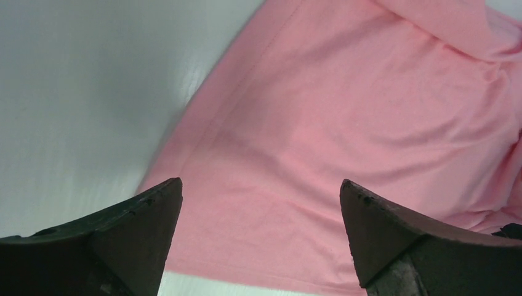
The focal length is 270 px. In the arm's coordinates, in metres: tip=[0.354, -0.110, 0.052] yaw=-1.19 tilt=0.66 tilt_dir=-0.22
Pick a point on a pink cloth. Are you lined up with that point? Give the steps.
Pink cloth: at (361, 90)
Going straight down, the gripper lands at: (237, 161)
Gap right in the image ≈ 0.100 m
Gap up in the image ≈ 0.043 m
Image right, in the arm's axes = (cos(yaw), sin(yaw)) = (cos(-1.19), sin(-1.19)) = (0.372, -0.928)
Image up, in the arm's axes = (-sin(yaw), cos(yaw)) = (0.928, 0.372)
Move = gap right · image right + gap up · image up = 0.100 · (0.372, -0.928) + 0.043 · (0.928, 0.372) = (0.077, -0.077) m
Goal = tip + move = (0.354, -0.110) + (0.077, -0.077) = (0.431, -0.187) m
Distance to move = √(0.077² + (-0.077)²) = 0.109 m
Lined up (within 0.02 m)? 0.109 ≥ 0.02, so no
